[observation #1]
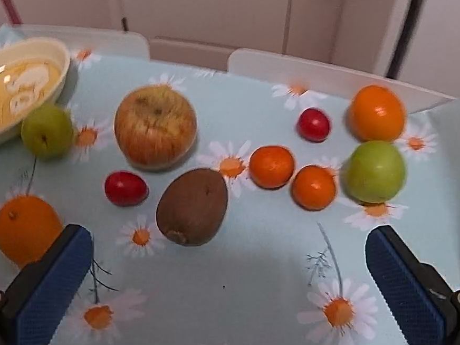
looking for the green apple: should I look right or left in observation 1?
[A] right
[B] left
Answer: [A]
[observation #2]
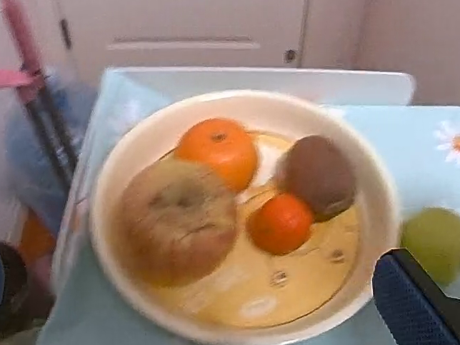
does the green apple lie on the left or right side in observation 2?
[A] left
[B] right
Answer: [B]
